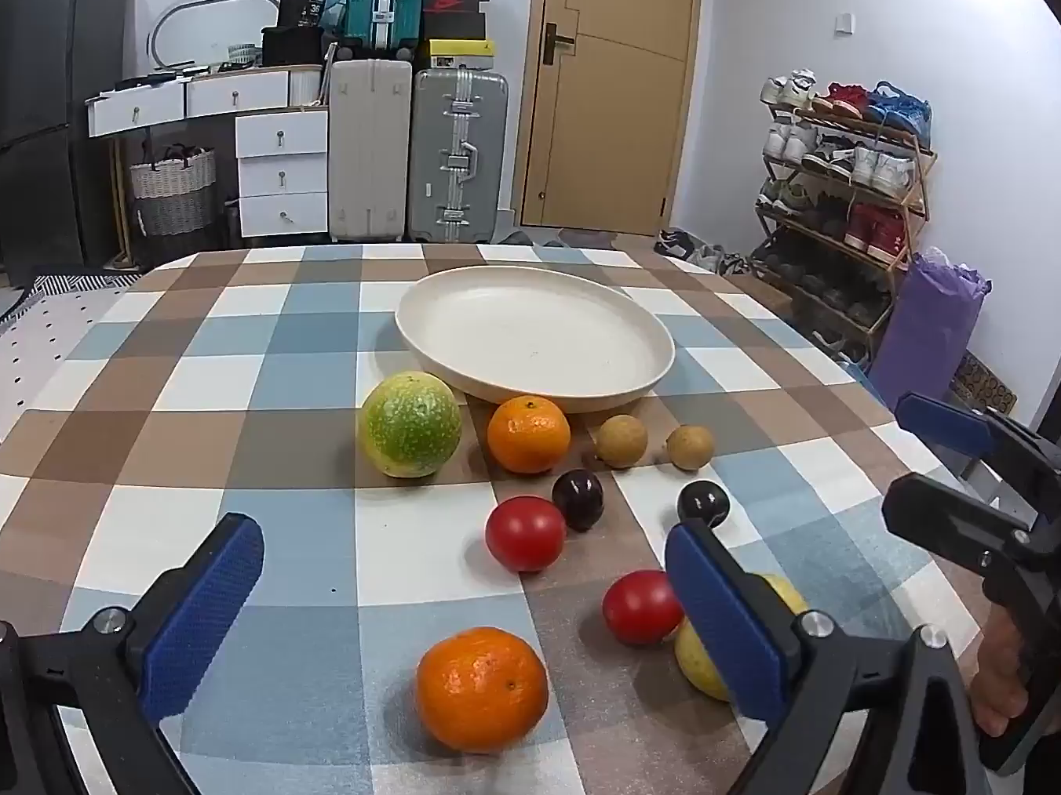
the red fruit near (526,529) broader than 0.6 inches yes
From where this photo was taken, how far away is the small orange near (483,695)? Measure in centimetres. 12.9 centimetres
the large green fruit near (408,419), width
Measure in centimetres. 5.4 centimetres
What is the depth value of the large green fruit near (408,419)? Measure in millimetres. 234 millimetres
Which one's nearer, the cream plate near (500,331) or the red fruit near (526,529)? the red fruit
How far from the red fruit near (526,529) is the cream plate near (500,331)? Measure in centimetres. 23.5 centimetres
